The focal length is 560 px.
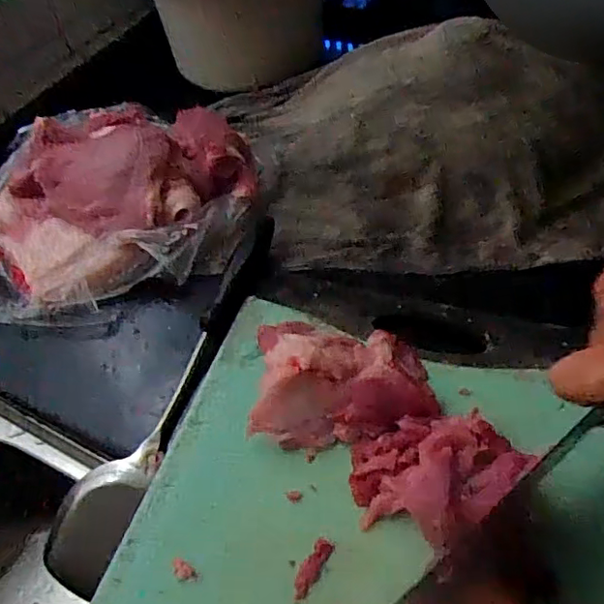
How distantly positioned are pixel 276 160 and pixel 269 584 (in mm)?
390

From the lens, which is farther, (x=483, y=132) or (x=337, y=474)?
(x=483, y=132)

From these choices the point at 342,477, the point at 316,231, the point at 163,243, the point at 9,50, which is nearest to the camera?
the point at 342,477

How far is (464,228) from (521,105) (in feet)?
0.407

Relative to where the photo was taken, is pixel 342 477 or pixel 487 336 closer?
pixel 342 477

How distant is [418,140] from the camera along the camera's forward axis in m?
0.498

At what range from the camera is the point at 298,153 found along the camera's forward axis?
1.835 feet

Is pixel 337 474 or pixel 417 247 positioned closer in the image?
pixel 337 474

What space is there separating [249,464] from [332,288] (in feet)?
0.532

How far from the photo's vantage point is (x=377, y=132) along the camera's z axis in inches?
20.34

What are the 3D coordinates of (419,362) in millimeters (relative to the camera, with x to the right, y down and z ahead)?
(85, 44, 404)

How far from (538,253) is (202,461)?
31.9cm

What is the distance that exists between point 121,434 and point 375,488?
20.0cm

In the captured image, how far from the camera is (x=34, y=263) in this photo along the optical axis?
0.481 m

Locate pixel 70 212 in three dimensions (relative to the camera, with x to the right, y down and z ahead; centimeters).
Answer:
(-20.3, -7.9, 48.7)

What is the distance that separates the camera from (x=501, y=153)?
0.489 meters

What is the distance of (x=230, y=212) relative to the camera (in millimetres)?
509

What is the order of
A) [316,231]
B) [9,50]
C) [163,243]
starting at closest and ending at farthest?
[163,243], [316,231], [9,50]

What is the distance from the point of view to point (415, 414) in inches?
14.32

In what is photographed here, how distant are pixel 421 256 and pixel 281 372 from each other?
0.179 meters

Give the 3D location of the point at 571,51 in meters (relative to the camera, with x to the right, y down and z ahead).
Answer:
(0.410, -0.381, 0.845)

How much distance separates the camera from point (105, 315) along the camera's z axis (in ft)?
1.537

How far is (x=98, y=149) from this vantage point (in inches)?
19.67
